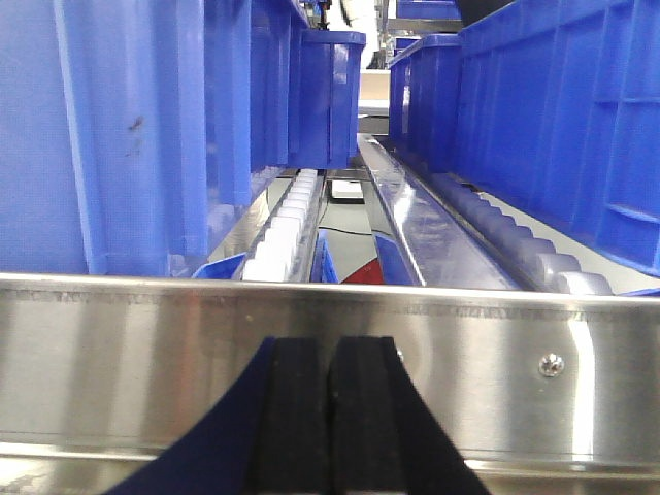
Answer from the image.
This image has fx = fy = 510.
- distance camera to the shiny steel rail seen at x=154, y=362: 191 millimetres
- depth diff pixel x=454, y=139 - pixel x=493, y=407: 408 millimetres
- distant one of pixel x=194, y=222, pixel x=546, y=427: pixel x=194, y=222
